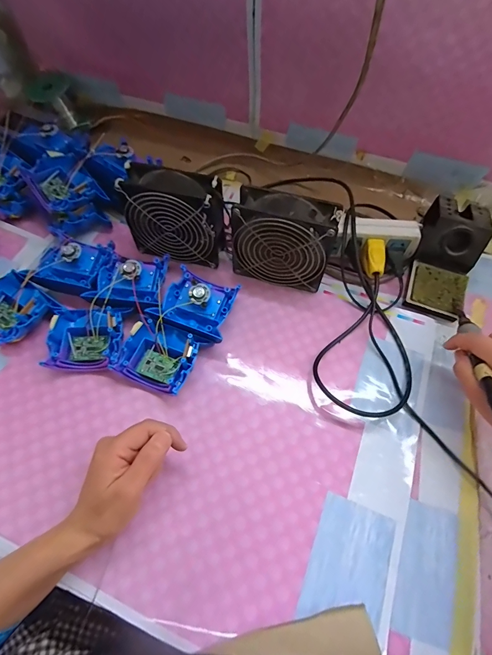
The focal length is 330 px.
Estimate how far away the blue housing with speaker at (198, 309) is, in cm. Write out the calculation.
Edge pixels: (144, 310), (222, 339)
Actual size ≈ 10.3 cm
Size in pixels = √((222 − 144)² + (339 − 310)²) = 83 px
Distance = focal length × actual size ÷ size in pixels = 330 × 10.3 ÷ 83 = 41.0 cm
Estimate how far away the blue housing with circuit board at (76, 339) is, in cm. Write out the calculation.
Edge pixels: (46, 339), (122, 339)
Actual size ≈ 9.0 cm
Size in pixels = 122 − 46 = 76 px
Distance = focal length × actual size ÷ size in pixels = 330 × 9.0 ÷ 76 = 39.1 cm
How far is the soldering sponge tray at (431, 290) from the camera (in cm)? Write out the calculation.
Edge pixels: (407, 283), (464, 299)
Actual size ≈ 7.8 cm
Size in pixels = √((464 − 407)² + (299 − 283)²) = 59 px
Distance = focal length × actual size ÷ size in pixels = 330 × 7.8 ÷ 59 = 43.6 cm
